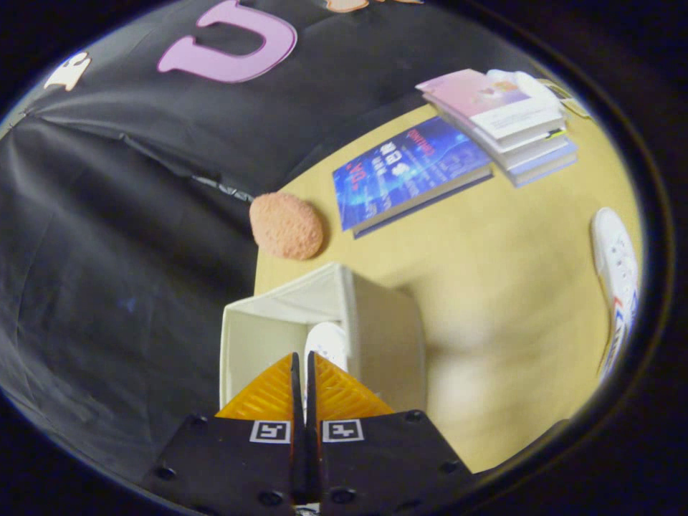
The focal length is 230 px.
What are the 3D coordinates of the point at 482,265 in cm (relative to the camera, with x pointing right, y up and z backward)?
(18.0, -0.9, -26.6)

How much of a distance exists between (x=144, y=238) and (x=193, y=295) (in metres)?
0.228

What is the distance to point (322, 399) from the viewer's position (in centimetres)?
8.9

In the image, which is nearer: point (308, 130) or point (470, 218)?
point (470, 218)

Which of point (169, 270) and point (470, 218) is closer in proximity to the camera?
point (470, 218)

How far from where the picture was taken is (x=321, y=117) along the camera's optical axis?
553 mm

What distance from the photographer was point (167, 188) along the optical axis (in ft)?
1.713

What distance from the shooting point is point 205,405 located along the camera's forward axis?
417 millimetres

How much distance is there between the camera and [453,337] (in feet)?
0.852

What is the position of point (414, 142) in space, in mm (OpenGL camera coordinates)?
(133, 231, -357)

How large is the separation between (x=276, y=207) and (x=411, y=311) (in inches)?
12.53

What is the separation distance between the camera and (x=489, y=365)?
216 mm

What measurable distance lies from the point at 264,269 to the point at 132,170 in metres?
0.554

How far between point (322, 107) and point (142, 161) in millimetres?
575

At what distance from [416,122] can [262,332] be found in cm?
57.1

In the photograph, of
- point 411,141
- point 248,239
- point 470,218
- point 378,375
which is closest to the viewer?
point 378,375

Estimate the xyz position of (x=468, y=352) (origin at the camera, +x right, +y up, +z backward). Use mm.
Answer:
(160, -129, -240)

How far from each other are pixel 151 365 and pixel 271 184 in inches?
28.79

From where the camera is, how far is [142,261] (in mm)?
433

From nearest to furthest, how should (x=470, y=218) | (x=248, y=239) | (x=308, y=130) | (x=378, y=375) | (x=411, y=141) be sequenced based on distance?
1. (x=378, y=375)
2. (x=470, y=218)
3. (x=411, y=141)
4. (x=308, y=130)
5. (x=248, y=239)

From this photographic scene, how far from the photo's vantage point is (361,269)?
380mm

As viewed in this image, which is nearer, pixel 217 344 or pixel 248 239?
pixel 217 344

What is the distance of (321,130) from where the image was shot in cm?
59.2
